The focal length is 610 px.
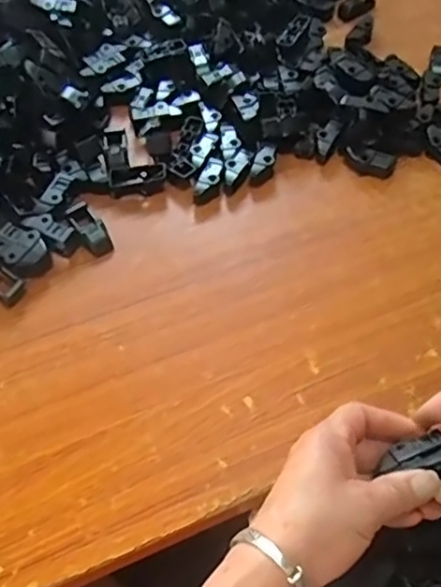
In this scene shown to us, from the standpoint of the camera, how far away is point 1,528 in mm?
409

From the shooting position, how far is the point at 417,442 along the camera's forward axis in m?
0.384

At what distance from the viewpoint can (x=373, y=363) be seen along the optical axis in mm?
460

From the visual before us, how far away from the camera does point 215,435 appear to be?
438mm

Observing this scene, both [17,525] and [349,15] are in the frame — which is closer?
[17,525]

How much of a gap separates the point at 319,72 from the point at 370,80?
59 mm

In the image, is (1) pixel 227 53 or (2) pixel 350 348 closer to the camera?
(2) pixel 350 348

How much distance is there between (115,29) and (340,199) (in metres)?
0.312

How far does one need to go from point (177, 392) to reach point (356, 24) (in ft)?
1.476

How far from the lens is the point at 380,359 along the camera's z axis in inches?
18.18

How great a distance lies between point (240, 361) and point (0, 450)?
0.603 feet

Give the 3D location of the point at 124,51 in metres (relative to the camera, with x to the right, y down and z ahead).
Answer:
(-0.099, -0.249, 0.644)

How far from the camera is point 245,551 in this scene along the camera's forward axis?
0.320 meters

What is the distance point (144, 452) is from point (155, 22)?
0.457m

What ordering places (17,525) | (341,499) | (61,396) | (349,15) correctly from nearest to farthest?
(341,499)
(17,525)
(61,396)
(349,15)

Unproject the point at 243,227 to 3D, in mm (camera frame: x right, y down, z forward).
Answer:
(21, -57, 542)

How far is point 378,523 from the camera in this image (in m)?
0.331

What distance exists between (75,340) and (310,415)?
192mm

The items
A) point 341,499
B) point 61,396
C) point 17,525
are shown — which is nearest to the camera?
point 341,499

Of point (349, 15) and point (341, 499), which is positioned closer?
point (341, 499)

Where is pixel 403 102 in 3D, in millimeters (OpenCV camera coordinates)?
(169, -176, 566)

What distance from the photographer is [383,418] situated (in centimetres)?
39.0

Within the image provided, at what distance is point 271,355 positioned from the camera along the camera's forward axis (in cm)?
47.1
